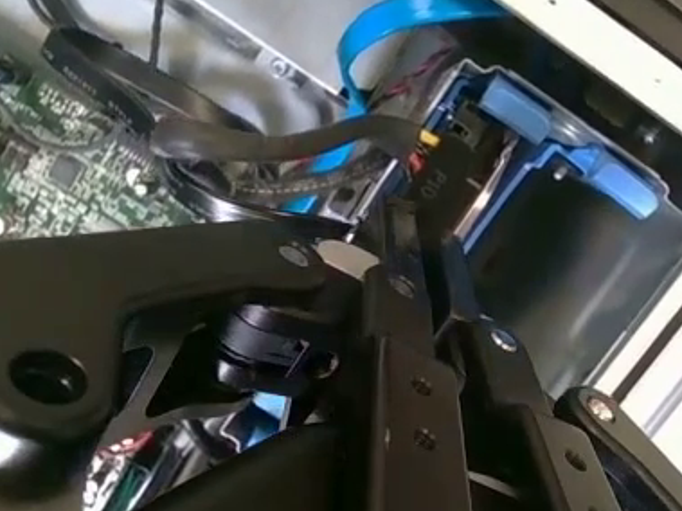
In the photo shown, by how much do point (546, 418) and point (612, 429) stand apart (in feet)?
0.063

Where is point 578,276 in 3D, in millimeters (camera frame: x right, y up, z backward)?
(74, -7, -219)

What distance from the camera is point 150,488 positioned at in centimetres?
31.5

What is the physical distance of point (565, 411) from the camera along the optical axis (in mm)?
115

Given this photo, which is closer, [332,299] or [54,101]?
[332,299]

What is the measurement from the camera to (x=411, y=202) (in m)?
0.173

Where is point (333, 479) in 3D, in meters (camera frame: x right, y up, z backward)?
(-0.001, -0.026, -0.083)

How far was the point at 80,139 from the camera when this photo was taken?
310 mm

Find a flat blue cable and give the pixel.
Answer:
(364,26)

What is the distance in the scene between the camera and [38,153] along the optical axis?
313 mm

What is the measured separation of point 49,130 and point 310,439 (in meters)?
0.264

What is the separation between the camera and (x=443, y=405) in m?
0.093

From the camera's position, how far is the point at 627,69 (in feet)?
0.484

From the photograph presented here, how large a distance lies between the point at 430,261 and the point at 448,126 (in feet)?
0.129

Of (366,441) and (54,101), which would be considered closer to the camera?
(366,441)

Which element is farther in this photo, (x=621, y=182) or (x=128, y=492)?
(x=128, y=492)

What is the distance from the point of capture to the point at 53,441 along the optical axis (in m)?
0.067
